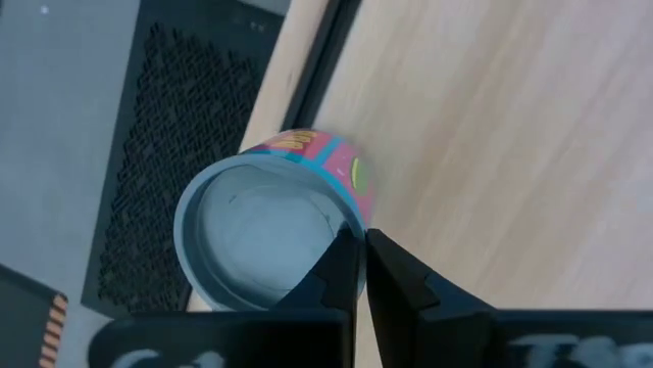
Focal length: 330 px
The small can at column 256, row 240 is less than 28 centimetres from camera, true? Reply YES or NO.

YES.

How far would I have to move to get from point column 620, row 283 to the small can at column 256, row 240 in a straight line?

16.8 centimetres

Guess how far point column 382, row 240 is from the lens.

Point column 382, row 240 sits about 9.6 centimetres away.

